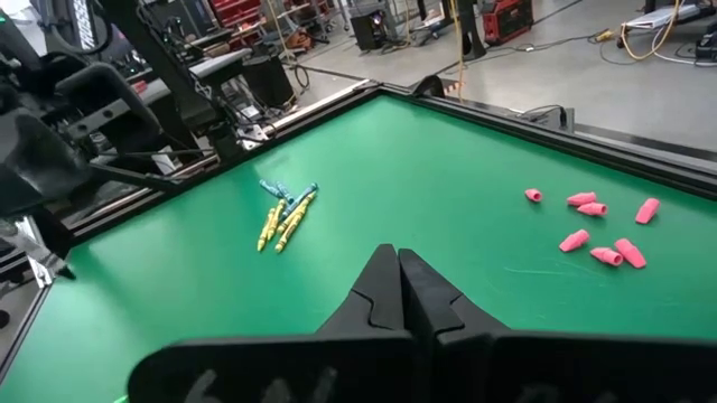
The camera is separated from the point at (180, 65) by 63 centimetres.
By my estimate, the point at (308, 224) is 50 centimetres from the camera.
The point at (222, 235) lies at roughly 55 centimetres from the camera.
Comparing how far the point at (494, 236) and the point at (210, 90) are from the camera, the farther is the point at (210, 90).
